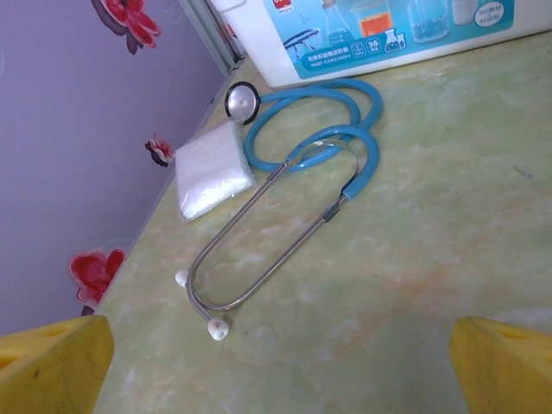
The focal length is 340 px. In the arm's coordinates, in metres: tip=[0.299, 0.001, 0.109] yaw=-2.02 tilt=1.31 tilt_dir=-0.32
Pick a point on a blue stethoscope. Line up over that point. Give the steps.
Blue stethoscope: at (242, 103)
Spot straight below the gripper: (362, 402)
Gap right in the picture ≈ -0.078 m
Gap up in the picture ≈ 0.289 m
Picture right, in the arm's axes = (cos(yaw), sin(yaw)) = (cos(-2.02), sin(-2.02)) = (-0.434, -0.901)
Picture up, in the arm's axes = (-sin(yaw), cos(yaw)) = (0.901, -0.434)
Move = gap right * picture right + gap up * picture up = -0.078 * (-0.434, -0.901) + 0.289 * (0.901, -0.434) = (0.294, -0.055) m
Target = tip + move = (0.299, 0.001) + (0.294, -0.055) = (0.593, -0.054) m
Length of the move = sqrt(0.294^2 + (-0.055)^2) = 0.299 m
Lined up before the move (within 0.02 m)? 0.299 >= 0.02, so no
